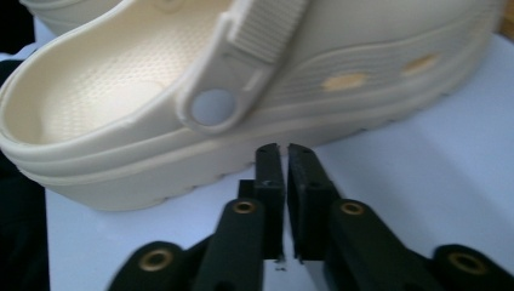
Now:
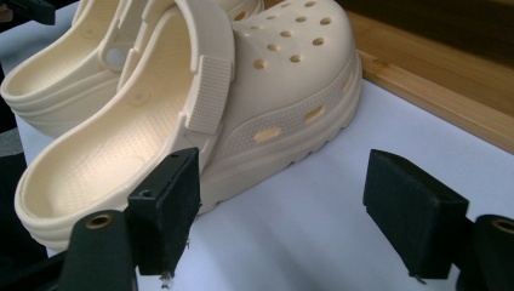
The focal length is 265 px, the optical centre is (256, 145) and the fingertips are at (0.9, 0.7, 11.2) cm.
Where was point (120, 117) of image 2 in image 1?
[142, 23]
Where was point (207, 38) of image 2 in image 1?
out of view
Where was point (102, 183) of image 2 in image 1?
[108, 109]
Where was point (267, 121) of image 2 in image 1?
[351, 61]
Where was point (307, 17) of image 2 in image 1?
out of view
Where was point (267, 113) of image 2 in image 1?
[355, 47]
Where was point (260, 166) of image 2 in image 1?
[319, 126]
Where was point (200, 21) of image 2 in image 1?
out of view
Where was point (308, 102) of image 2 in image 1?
[418, 43]
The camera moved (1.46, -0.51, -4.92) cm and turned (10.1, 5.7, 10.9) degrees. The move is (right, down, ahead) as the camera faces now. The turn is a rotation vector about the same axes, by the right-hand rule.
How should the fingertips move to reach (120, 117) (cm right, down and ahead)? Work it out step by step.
In image 1: (142, 23)
Lens distortion: small
Corrected for the turn = (142, 23) rotated by (-10.1, -5.7, -10.9) degrees = (100, 96)
Disparity in y = 96 - 117 = -21 px
Pixels from centre = 96 - 145 = -49 px
Depth = (focal length * move down - pixels from centre * move ahead) / disparity = (265 * (-0.51) - (-49) * (-4.92)) / (-21) = (-135.15 - 241.08) / (-21) = -376.23 / (-21) = 17.9 cm
Right of the camera = (x - centre x) * depth / focal length = (120 - 256) * 17.9 / 265 = -9.2 cm
Down from the camera = (y - centre y) * depth / focal length = (117 - 145) * 17.9 / 265 = -1.9 cm
From the fingertips = (right, down, depth) - fingertips = (-9.2, -1.9, 17.9) - (0.9, 0.7, 11.2) = (-10.1, -2.6, 6.7) cm
Would closing now pinch that exact spot? no
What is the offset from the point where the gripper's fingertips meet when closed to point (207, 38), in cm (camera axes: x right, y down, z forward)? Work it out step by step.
In image 1: out of view, so can't triangulate
Depth ≈ 12.6 cm
Right of the camera = (x - centre x) * depth / focal length = (207 - 256) * 12.6 / 265 = -2.3 cm
Down from the camera = (y - centre y) * depth / focal length = (38 - 145) * 12.6 / 265 = -5.1 cm
From the fingertips = (right, down, depth) - fingertips = (-2.3, -5.1, 12.6) - (0.9, 0.7, 11.2) = (-3.2, -5.8, 1.4) cm
Would closing now pinch that exact spot? no
